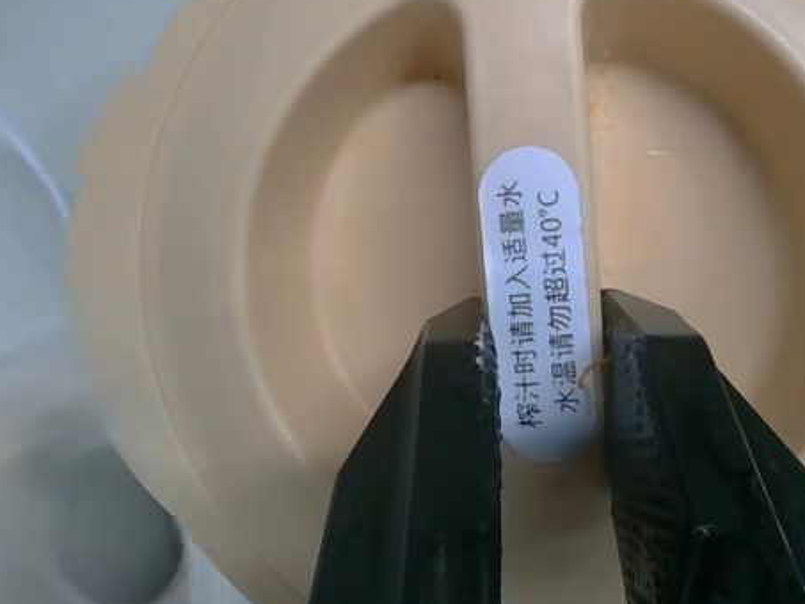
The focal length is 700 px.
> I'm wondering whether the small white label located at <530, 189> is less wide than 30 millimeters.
yes
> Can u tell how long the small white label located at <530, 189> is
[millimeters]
The object referred to as the small white label located at <530, 189> is roughly 41 millimeters long.
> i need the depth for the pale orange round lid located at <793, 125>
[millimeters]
The pale orange round lid located at <793, 125> is at a depth of 98 millimeters.
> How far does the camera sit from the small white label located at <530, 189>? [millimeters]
The estimated depth of the small white label located at <530, 189> from the camera is 90 millimeters.
